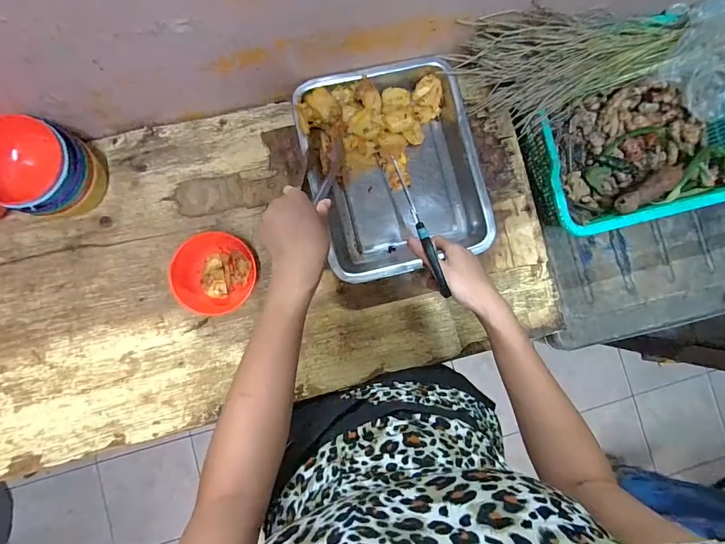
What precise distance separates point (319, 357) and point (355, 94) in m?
0.39

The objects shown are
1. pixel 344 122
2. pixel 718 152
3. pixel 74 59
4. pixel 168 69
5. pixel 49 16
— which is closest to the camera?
pixel 49 16

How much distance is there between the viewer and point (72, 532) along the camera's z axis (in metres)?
1.24

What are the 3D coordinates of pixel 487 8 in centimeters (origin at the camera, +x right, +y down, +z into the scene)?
(16.1, -33.8, 47.3)

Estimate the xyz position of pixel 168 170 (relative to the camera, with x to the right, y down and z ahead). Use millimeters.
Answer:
(-287, -152, 578)

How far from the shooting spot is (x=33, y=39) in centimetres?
38.6

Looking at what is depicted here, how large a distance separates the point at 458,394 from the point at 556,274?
33.4 centimetres

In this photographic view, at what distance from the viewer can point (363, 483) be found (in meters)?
0.31

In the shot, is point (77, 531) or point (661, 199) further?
point (77, 531)

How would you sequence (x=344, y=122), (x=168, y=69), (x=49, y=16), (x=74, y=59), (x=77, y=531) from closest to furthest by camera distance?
(x=49, y=16), (x=74, y=59), (x=168, y=69), (x=344, y=122), (x=77, y=531)

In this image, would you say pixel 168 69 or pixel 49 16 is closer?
pixel 49 16

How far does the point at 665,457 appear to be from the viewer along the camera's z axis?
127.8cm

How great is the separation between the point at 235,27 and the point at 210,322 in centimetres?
37.9

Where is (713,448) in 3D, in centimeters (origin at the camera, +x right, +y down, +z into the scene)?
(115.9, 58.2, 121.2)

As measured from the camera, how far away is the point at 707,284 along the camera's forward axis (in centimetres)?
65.6

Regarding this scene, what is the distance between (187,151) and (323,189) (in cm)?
27.2

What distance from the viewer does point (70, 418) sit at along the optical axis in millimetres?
549

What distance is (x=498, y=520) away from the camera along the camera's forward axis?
8.27 inches

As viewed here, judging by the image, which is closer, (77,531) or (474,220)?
(474,220)

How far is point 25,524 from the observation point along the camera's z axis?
3.959 ft

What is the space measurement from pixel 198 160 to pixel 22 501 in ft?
4.29

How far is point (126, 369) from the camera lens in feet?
1.83

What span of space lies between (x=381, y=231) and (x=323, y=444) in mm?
315
